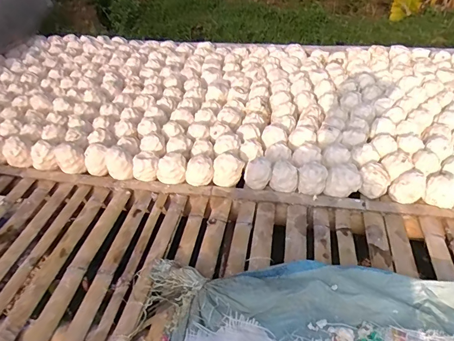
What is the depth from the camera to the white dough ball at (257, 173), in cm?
105.5
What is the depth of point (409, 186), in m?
0.979
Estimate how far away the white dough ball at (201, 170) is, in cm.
107.0
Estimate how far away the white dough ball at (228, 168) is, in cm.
106.6
